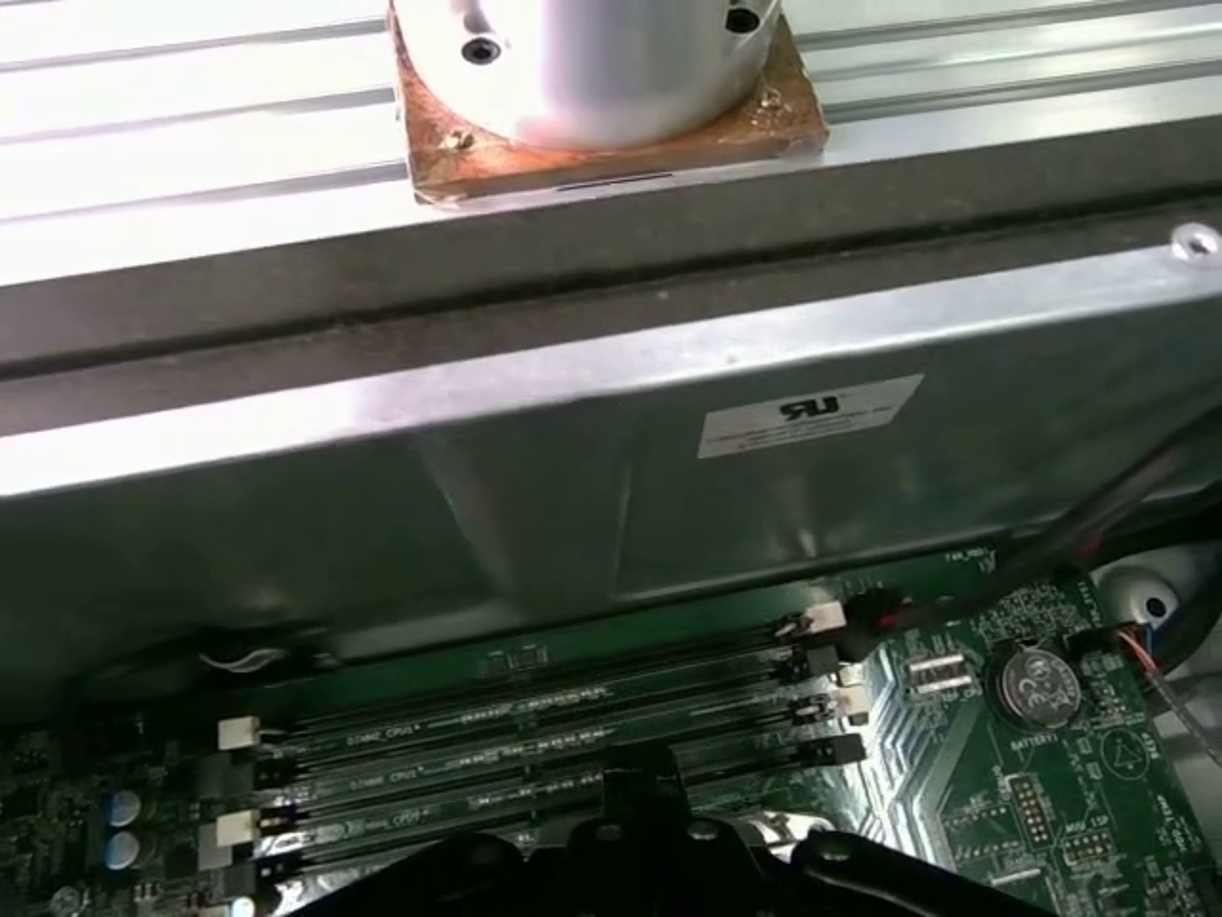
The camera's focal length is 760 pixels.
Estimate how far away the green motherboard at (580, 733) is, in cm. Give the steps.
True span: about 29.2 cm
Endpoints: (14, 733), (1156, 733)
Span in the image = 1156 - 14 = 1142 px
Distance from the camera = focal length * true span / span in the image = 760 * 29.2 / 1142 = 19.4 cm
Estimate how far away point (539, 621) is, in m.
0.194
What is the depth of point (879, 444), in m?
0.124
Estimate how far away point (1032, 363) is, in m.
0.105
